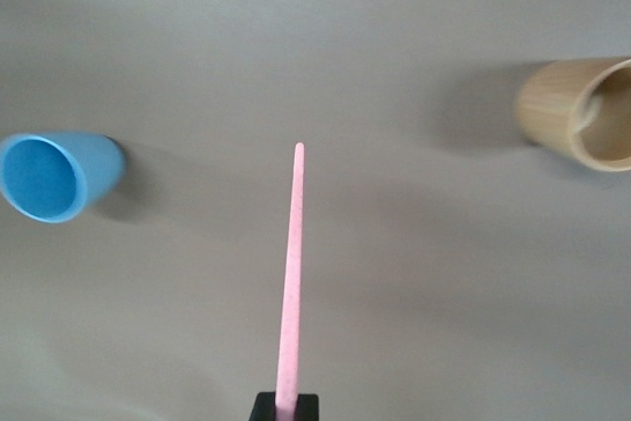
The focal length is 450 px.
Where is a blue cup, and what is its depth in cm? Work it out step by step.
Pixel: (51, 175)
Endpoints: (58, 132), (58, 222)
Apparent size = 222 - 132 = 90 px
Real size ≈ 8.2 cm
Depth = focal length · real size / apparent size = 450 · 8.2 / 90 = 41.0 cm
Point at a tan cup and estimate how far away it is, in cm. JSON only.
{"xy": [610, 112], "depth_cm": 40.7}
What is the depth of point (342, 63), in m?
0.437
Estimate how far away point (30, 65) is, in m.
0.457
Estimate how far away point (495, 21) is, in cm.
41.4
